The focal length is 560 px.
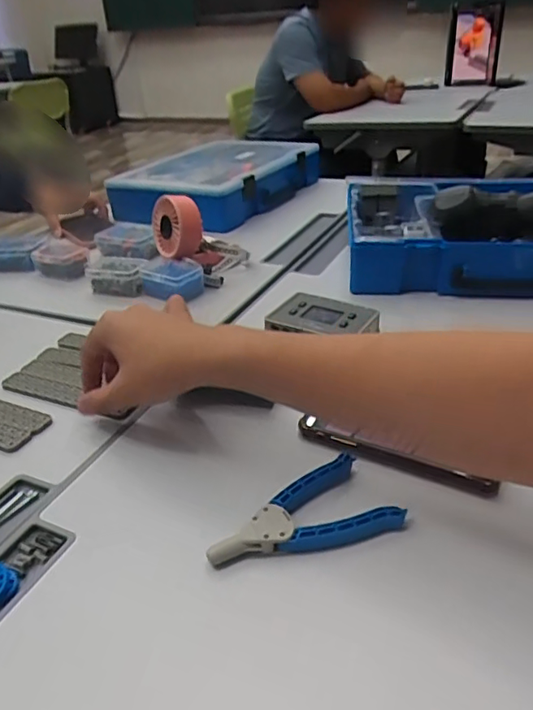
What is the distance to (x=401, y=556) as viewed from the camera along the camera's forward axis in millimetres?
369

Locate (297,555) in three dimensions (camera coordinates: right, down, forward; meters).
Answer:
(0.021, 0.131, 0.366)

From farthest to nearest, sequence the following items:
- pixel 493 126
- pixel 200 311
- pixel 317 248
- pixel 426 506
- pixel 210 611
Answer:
pixel 493 126, pixel 317 248, pixel 200 311, pixel 426 506, pixel 210 611

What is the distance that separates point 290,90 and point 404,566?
1.918m

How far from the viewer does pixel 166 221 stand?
0.737 meters

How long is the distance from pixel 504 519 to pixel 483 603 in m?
0.063

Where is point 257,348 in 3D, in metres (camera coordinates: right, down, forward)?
(-0.006, -0.005, 0.387)

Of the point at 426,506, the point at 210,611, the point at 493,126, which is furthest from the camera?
the point at 493,126

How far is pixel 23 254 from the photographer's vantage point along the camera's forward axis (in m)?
0.798

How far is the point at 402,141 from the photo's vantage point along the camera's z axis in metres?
1.721

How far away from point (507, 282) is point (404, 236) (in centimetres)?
13.2

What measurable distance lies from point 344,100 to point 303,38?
270mm

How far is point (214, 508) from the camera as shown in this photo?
0.402 metres

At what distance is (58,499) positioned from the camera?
0.416m

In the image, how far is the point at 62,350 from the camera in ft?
1.985

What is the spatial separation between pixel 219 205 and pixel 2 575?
0.659m

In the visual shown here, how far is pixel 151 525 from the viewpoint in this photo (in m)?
0.391

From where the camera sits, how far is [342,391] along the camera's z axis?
36.8cm

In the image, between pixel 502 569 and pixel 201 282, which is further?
pixel 201 282

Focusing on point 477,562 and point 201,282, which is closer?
point 477,562

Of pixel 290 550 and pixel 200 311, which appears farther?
pixel 200 311

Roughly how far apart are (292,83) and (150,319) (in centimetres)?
176.3

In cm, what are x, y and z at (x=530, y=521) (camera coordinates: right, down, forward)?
(18.1, 11.3, 38.1)
